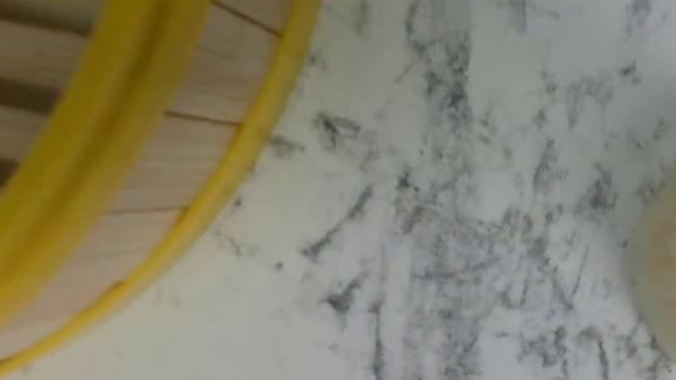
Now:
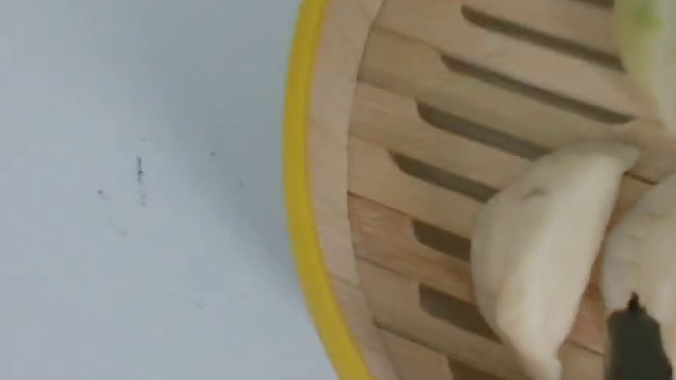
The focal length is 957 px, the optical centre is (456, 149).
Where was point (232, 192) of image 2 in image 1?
out of view
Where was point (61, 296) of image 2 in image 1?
out of view
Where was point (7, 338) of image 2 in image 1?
out of view
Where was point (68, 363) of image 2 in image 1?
out of view
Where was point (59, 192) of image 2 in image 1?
out of view
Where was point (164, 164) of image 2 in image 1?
out of view
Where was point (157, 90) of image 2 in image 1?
out of view
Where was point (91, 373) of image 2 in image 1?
out of view
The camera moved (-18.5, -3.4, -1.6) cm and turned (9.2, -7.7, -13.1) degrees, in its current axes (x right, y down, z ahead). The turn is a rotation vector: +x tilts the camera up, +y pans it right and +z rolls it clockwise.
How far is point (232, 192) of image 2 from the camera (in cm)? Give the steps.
In image 1: out of view, so can't triangulate
Estimated depth ≈ 27.2 cm
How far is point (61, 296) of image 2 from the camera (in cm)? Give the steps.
In image 1: out of view, so can't triangulate
Estimated depth ≈ 28.0 cm
